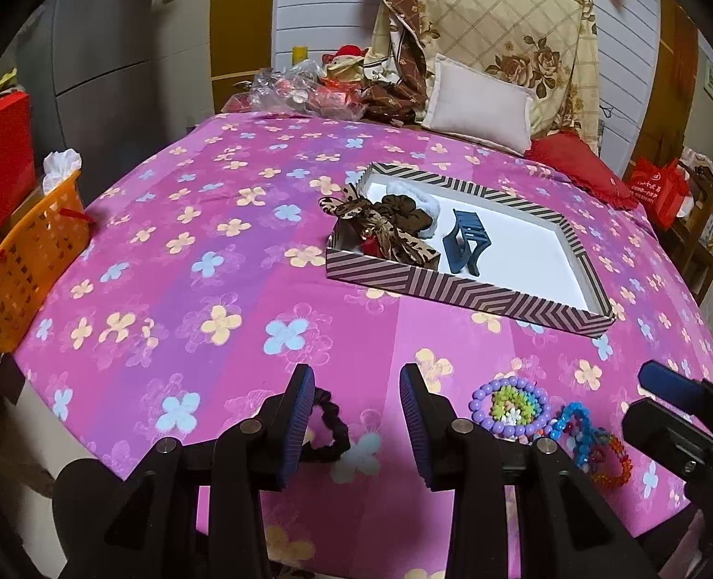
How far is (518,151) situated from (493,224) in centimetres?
68.1

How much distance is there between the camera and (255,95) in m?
0.709

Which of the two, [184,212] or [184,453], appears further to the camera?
[184,212]

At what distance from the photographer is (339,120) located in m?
0.792

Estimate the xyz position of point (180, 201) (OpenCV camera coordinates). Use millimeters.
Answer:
(-277, -141, 379)

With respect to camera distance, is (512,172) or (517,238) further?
(512,172)

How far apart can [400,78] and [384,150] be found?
1.742 ft

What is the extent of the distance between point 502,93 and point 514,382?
109.6 cm

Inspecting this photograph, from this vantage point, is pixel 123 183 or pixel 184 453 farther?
pixel 123 183

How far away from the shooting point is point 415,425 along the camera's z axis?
0.091 metres

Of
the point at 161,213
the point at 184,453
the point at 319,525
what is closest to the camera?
the point at 184,453

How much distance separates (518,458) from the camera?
0.204 feet

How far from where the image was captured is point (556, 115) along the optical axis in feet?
2.565

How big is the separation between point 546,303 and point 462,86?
3.201ft

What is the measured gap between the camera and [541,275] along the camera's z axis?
31.6 centimetres

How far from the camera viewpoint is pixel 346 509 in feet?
0.478

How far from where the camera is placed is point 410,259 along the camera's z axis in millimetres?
257

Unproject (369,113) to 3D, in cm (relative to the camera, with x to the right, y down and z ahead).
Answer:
(4.3, -60.7, 86.4)

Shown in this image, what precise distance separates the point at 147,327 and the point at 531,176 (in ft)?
2.504

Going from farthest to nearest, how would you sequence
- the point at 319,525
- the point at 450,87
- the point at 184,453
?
the point at 450,87
the point at 319,525
the point at 184,453

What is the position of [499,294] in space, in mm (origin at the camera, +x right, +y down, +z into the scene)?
(132, 4, 244)

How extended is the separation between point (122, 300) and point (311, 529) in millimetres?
294

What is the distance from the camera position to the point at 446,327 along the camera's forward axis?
10.02 inches
